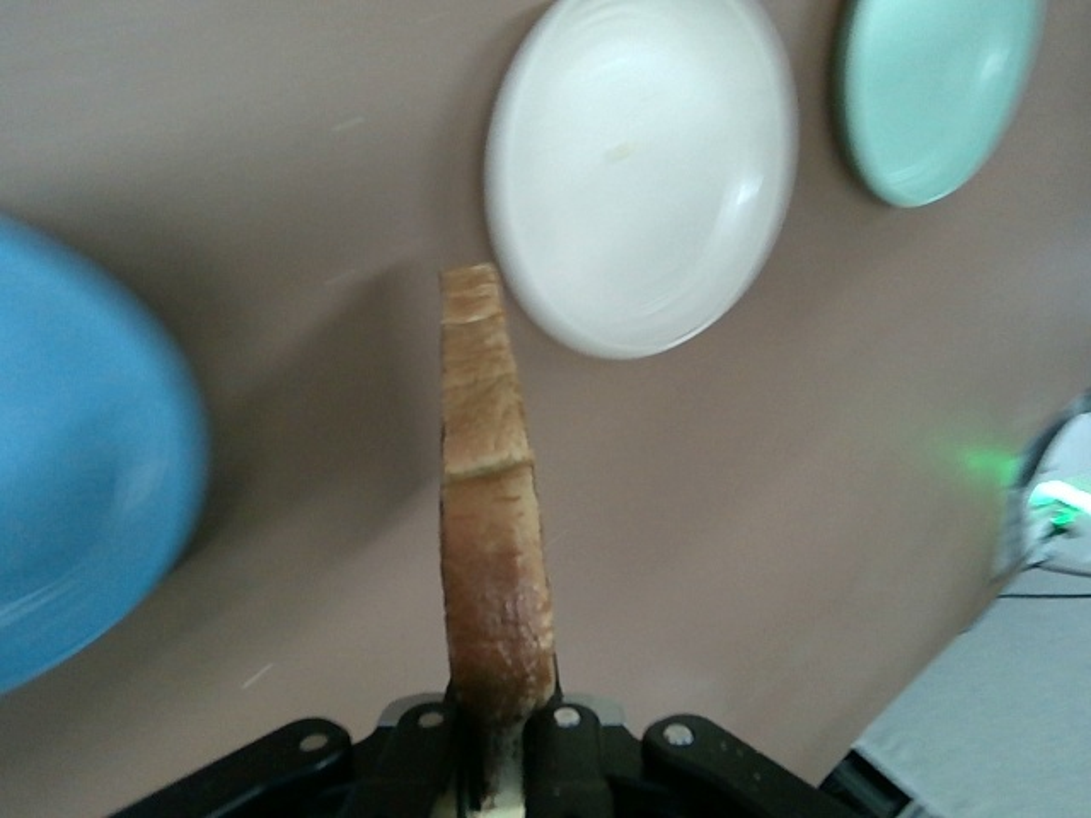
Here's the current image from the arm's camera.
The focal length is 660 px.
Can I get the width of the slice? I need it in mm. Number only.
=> 18
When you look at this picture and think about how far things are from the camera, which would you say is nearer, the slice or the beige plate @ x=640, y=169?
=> slice
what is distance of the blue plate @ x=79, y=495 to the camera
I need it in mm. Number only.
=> 274
